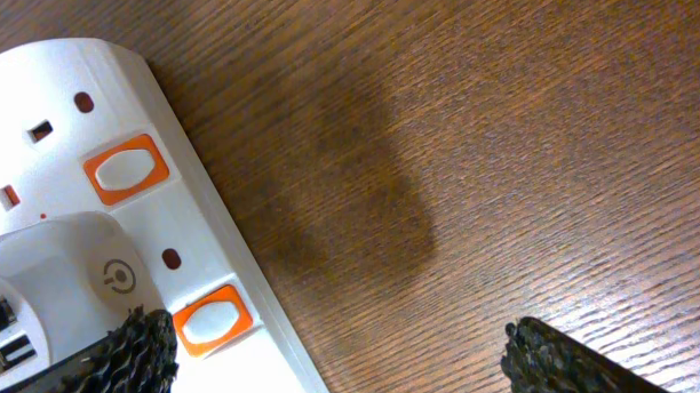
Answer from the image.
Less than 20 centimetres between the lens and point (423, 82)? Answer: Yes
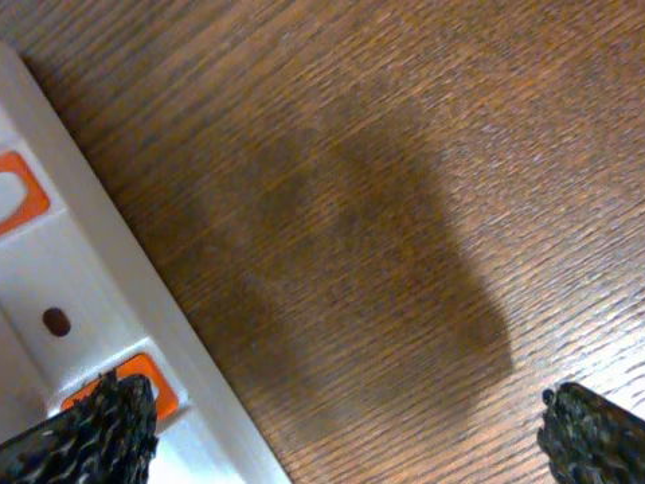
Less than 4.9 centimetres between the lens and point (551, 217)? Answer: No
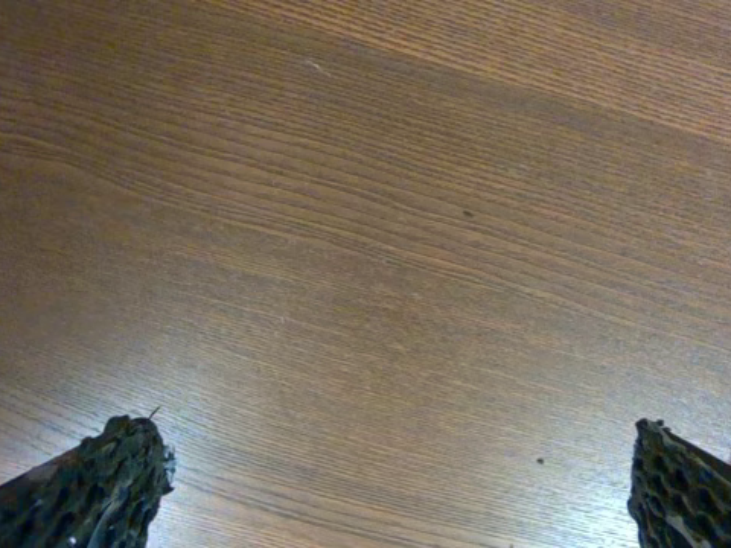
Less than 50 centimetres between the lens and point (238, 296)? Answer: Yes
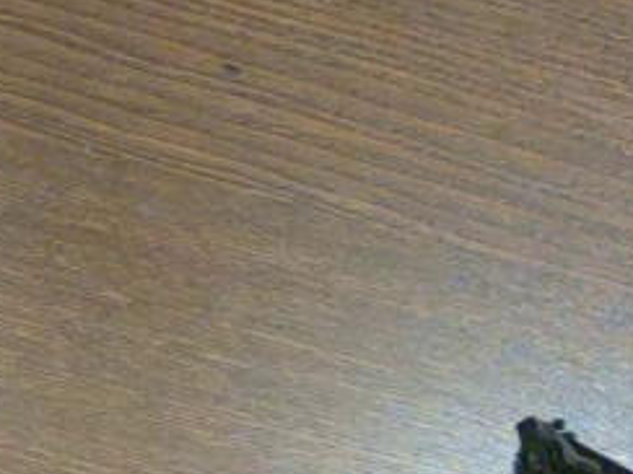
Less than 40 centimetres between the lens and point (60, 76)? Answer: Yes
